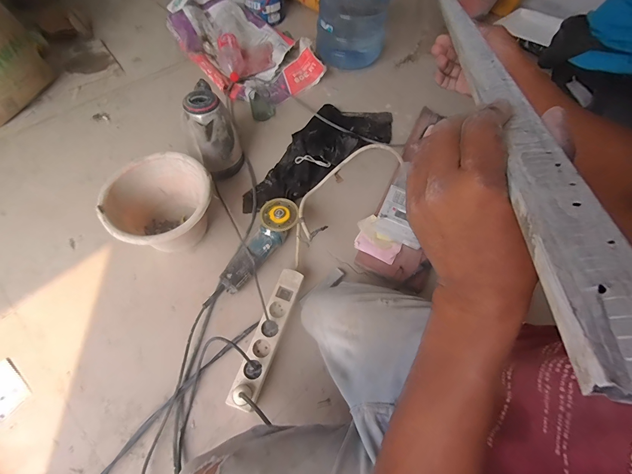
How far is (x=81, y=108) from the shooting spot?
42.35 inches

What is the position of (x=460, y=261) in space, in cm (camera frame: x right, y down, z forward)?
(9.1, 1.6, 20.4)

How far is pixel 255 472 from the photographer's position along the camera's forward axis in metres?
0.40

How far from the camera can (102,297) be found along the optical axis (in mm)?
796

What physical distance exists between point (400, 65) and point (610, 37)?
65.3 centimetres

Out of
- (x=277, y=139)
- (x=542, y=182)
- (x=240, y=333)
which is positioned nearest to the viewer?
(x=542, y=182)

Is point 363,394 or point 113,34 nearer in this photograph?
point 363,394

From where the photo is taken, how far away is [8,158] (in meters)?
0.96

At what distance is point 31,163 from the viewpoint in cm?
95.7

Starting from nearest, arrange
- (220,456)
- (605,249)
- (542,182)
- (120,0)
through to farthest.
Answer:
(605,249) < (542,182) < (220,456) < (120,0)

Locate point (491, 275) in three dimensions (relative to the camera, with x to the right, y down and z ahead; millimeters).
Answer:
(105, 23, 193)

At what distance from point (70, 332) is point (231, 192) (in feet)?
1.72

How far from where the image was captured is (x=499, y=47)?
17.60 inches

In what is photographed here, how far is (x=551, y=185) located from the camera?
15.7cm

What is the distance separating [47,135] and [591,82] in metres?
1.60

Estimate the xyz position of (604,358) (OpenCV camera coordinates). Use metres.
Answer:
(0.086, 0.036, 0.096)

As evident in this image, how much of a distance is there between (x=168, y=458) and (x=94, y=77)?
1242mm

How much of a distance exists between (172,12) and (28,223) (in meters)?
0.88

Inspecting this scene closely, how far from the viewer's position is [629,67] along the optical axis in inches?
33.30

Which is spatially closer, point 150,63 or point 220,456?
point 220,456

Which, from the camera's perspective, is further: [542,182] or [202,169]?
[202,169]

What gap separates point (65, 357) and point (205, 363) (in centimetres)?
31.1

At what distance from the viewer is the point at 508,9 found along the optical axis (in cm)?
144.8
